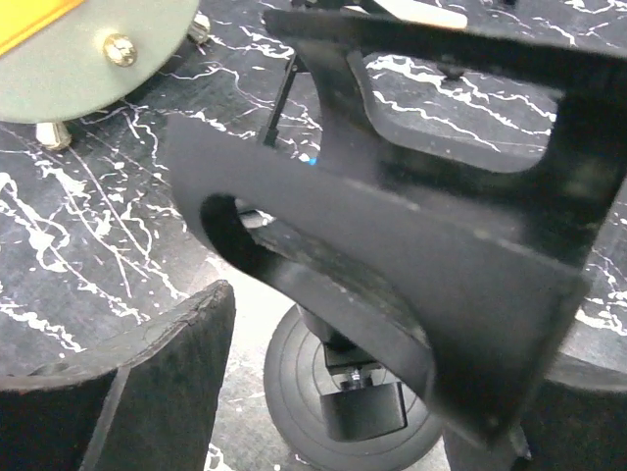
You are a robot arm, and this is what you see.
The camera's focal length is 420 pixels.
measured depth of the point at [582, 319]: 0.248m
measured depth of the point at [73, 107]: 0.325m
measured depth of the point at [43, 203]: 0.338m
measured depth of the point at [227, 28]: 0.400m
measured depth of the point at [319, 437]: 0.240m
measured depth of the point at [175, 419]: 0.094m
